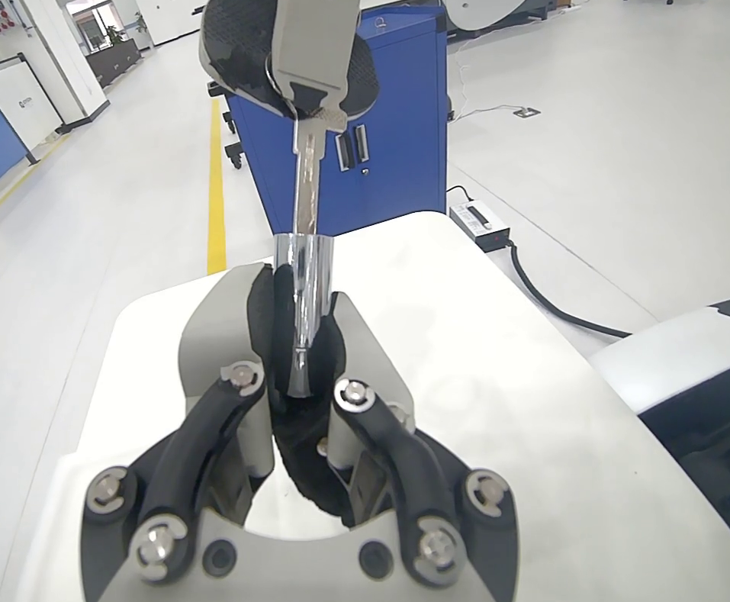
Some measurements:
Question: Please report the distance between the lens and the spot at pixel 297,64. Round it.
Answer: That's 10 cm.

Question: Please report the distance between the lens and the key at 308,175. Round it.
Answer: That's 12 cm.

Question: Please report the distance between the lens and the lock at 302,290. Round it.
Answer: That's 12 cm.

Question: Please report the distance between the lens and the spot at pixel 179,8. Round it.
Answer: That's 544 cm.

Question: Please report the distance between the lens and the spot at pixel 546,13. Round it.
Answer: That's 408 cm.

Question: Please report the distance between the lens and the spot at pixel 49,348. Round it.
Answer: That's 142 cm.

